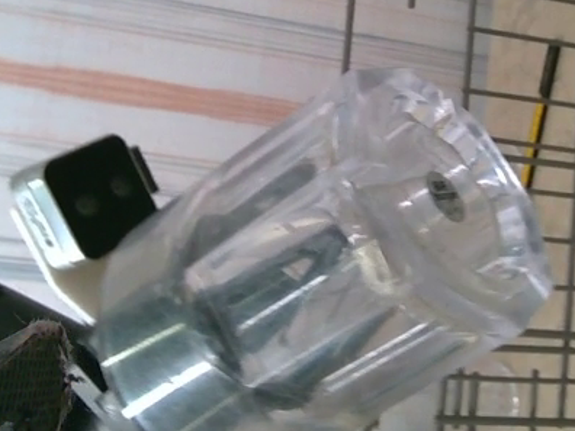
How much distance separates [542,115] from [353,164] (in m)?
0.480

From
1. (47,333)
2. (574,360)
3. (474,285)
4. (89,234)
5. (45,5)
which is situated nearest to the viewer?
(47,333)

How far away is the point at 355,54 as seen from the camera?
72.2cm

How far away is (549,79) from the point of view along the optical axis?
527mm

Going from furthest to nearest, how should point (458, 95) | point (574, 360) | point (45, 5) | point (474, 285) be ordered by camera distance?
point (458, 95), point (45, 5), point (574, 360), point (474, 285)

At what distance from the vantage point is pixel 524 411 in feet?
1.709

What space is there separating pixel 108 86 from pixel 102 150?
1.648 feet

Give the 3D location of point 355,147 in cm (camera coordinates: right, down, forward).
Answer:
(1.5, -1.5, 12.5)

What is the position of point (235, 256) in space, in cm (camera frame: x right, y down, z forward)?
(-1.2, 0.9, 13.9)

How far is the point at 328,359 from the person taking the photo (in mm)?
137

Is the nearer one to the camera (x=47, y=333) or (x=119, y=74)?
(x=47, y=333)

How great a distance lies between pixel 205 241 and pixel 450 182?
0.202ft

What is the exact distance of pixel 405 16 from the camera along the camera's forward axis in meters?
0.725

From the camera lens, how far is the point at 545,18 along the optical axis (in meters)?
0.551

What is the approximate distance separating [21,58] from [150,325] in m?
0.635

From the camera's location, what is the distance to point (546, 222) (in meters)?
0.519

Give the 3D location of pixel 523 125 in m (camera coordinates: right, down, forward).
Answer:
(0.248, -0.094, 0.578)

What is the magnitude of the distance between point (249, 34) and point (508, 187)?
0.624 metres

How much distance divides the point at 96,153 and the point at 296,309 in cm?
13.0

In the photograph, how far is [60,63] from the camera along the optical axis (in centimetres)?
68.9

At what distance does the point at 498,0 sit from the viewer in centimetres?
66.3

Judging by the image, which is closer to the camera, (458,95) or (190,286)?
(190,286)

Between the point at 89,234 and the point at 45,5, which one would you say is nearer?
the point at 89,234
